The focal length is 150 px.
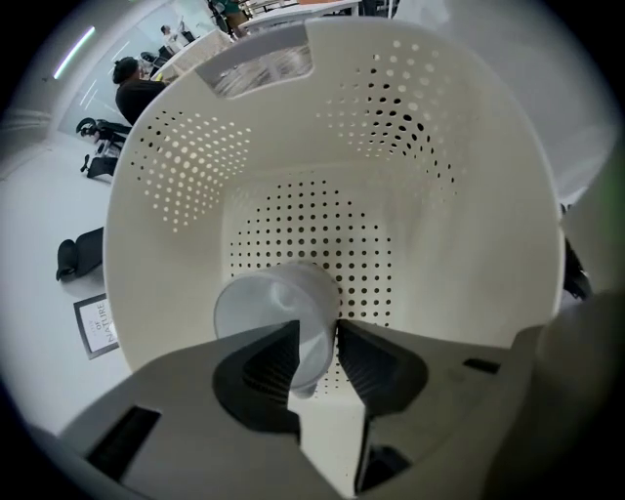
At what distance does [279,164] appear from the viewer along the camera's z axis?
0.18 metres

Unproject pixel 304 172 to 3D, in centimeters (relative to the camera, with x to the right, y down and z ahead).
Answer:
(-1.4, -10.7, 18.9)

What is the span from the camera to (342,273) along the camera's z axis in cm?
17.9

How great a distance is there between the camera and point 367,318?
17.3 cm

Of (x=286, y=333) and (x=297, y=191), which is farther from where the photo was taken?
(x=297, y=191)

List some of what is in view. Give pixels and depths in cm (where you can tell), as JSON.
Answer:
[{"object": "basket floor", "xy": [322, 226], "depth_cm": 18.4}, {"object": "translucent grey cup", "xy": [278, 304]}]

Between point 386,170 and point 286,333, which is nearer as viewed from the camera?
point 286,333

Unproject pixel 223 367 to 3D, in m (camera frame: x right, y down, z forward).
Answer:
(-0.033, 0.043, 0.040)

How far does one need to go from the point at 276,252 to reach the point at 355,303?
12.1cm

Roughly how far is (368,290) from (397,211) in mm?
107

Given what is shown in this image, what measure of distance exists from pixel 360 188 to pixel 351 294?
135 millimetres

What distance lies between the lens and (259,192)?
198mm

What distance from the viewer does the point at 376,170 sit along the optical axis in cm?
17.4

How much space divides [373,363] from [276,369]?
0.05 metres

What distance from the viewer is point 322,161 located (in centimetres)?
17.8

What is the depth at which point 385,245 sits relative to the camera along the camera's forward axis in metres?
0.17

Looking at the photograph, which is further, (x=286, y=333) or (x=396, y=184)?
(x=396, y=184)

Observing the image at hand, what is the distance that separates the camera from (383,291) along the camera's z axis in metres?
0.17
